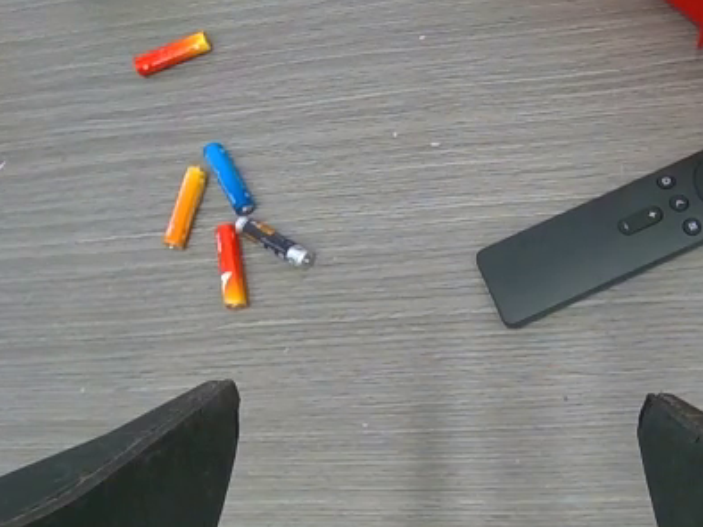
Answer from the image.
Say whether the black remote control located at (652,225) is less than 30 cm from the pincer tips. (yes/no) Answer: yes
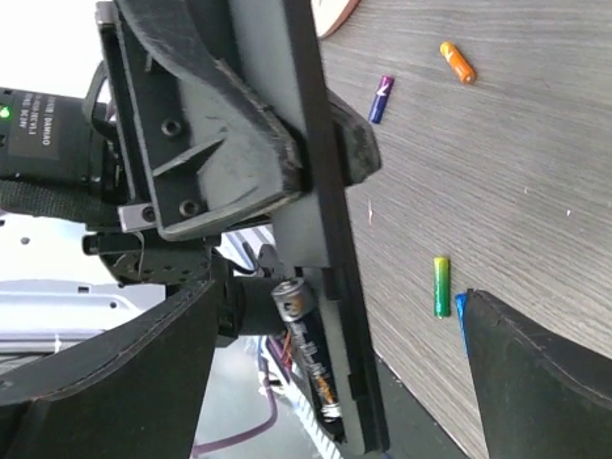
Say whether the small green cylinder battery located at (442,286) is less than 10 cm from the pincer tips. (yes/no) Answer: no
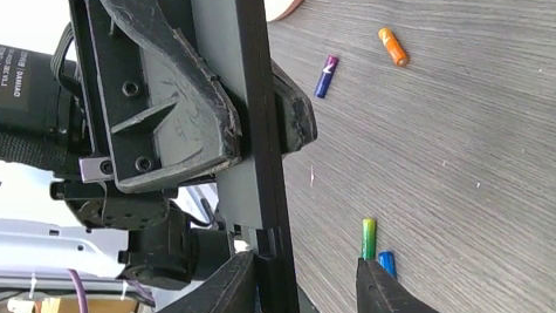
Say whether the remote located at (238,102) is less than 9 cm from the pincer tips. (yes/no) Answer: yes
